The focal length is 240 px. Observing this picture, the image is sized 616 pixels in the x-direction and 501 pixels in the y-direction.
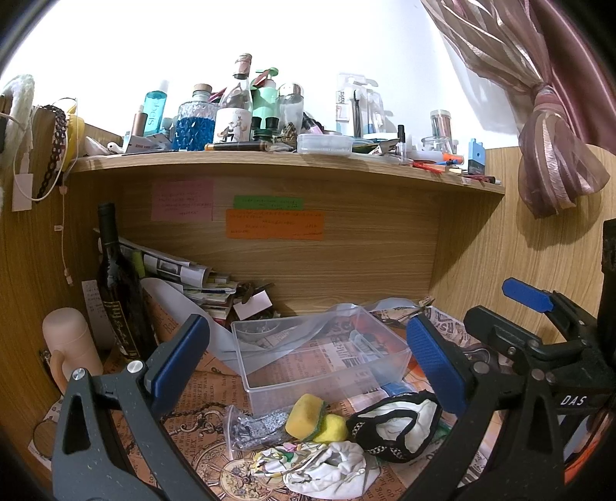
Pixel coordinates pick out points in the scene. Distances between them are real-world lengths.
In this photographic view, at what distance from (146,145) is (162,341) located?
1.026 feet

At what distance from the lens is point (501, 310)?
34.3cm

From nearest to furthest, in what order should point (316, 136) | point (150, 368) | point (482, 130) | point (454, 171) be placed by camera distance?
point (150, 368)
point (316, 136)
point (454, 171)
point (482, 130)

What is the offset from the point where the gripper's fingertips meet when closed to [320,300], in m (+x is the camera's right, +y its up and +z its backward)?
(0.030, -0.085, -0.420)

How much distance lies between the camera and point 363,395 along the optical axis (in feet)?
1.011

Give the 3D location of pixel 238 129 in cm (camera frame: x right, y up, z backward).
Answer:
(-9.1, 15.7, -27.1)

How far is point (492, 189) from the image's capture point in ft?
1.070

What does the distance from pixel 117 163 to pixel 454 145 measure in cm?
61.6

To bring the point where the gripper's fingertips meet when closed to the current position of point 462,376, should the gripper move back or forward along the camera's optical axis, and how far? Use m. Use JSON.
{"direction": "back", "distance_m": 0.071}

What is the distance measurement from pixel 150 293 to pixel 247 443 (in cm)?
25.7

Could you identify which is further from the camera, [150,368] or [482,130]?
[482,130]

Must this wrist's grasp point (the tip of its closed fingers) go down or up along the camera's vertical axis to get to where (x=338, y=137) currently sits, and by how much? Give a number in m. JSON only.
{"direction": "up", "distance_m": 0.163}

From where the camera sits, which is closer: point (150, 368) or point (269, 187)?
point (150, 368)

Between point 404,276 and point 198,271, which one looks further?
point 404,276

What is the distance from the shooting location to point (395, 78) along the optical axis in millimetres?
469

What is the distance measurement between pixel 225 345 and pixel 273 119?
0.385 metres

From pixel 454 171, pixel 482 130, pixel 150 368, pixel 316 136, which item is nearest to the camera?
pixel 150 368

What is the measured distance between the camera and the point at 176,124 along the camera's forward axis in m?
0.261

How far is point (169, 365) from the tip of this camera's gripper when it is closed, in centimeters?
8.1

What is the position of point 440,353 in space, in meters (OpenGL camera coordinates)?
(0.051, -0.040, -0.075)

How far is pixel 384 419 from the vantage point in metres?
0.212

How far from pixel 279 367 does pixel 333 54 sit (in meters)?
0.697

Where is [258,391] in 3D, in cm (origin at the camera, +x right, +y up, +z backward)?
(-5.8, -16.6, -23.8)

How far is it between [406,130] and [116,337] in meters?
0.730

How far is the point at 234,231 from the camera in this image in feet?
1.573

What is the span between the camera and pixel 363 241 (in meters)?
0.537

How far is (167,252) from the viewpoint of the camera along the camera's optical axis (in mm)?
456
